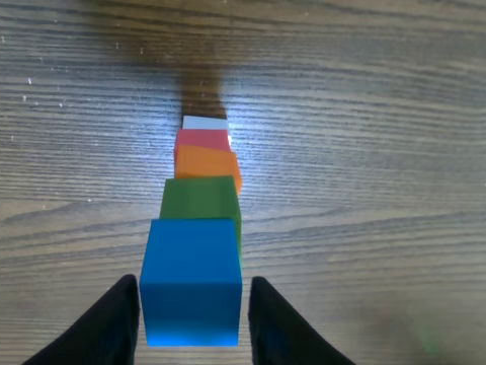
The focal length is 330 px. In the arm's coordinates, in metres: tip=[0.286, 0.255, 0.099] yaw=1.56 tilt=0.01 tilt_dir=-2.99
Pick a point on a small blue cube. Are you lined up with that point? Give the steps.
Small blue cube: at (191, 278)
Spot straight below the gripper: (195, 287)
Offset right in the image ≈ 0.000 m
Offset up in the image ≈ 0.013 m
Image right, in the arm's axes = (cos(yaw), sin(yaw)) = (cos(1.56), sin(1.56)) = (0.011, 1.000)
Image up, in the arm's axes = (-sin(yaw), cos(yaw)) = (-1.000, 0.011)
Move = offset right × image right + offset up × image up = 0.000 × (0.011, 1.000) + 0.013 × (-1.000, 0.011) = (-0.013, 0.000) m
New position = tip + move = (0.286, 0.255) + (-0.013, 0.000) = (0.273, 0.255) m
Length of the move = √((-0.013)² + 0.000²) = 0.013 m
Lined up (within 0.02 m)? 0.013 < 0.02, so yes
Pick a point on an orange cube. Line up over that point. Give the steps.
Orange cube: at (200, 161)
Spot straight below the gripper: (195, 287)
Offset right in the image ≈ 0.002 m
Offset up in the image ≈ 0.017 m
Image right, in the arm's axes = (cos(yaw), sin(yaw)) = (cos(1.56), sin(1.56)) = (0.011, 1.000)
Image up, in the arm's axes = (-sin(yaw), cos(yaw)) = (-1.000, 0.011)
Move = offset right × image right + offset up × image up = 0.002 × (0.011, 1.000) + 0.017 × (-1.000, 0.011) = (-0.017, 0.002) m
New position = tip + move = (0.286, 0.255) + (-0.017, 0.002) = (0.269, 0.257) m
Length of the move = √((-0.017)² + 0.002²) = 0.017 m
Lined up before moving (within 0.02 m)? 0.017 < 0.02, so yes
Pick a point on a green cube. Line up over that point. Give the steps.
Green cube: at (198, 198)
Spot straight below the gripper: (195, 287)
Offset right in the image ≈ 0.001 m
Offset up in the image ≈ 0.016 m
Image right, in the arm's axes = (cos(yaw), sin(yaw)) = (cos(1.56), sin(1.56)) = (0.011, 1.000)
Image up, in the arm's axes = (-sin(yaw), cos(yaw)) = (-1.000, 0.011)
Move = offset right × image right + offset up × image up = 0.001 × (0.011, 1.000) + 0.016 × (-1.000, 0.011) = (-0.016, 0.001) m
New position = tip + move = (0.286, 0.255) + (-0.016, 0.001) = (0.270, 0.256) m
Length of the move = √((-0.016)² + 0.001²) = 0.016 m
Lined up before moving (within 0.02 m)? 0.016 < 0.02, so yes
